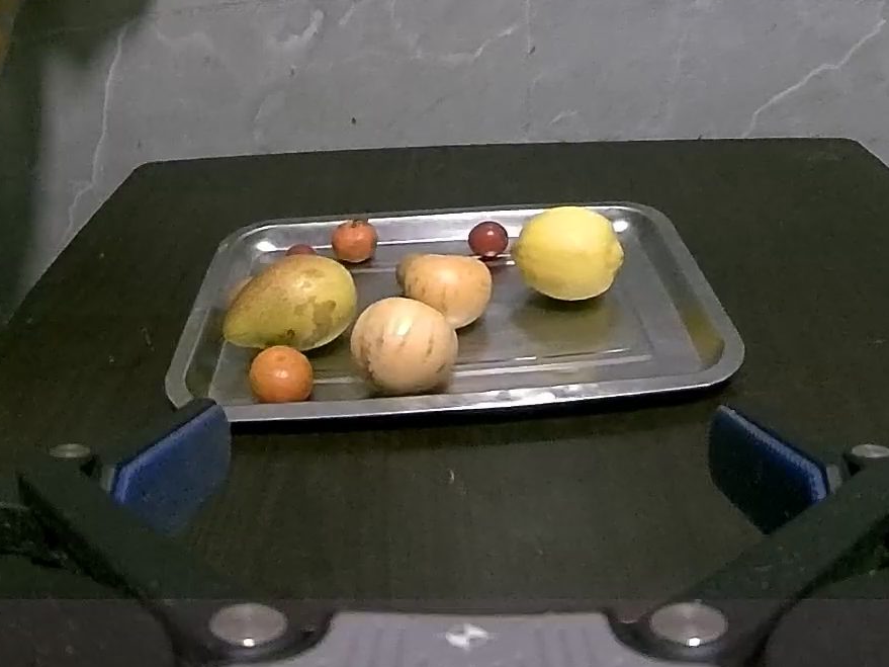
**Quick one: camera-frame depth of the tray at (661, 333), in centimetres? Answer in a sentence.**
I'd estimate 39.5cm.

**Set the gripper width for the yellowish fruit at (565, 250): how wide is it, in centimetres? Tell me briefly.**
Maybe 5.6cm.

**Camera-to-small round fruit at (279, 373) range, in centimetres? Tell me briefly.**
Roughly 34.5cm from the viewpoint.

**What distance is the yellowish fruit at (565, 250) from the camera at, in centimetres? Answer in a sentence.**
The depth is 39.8cm.

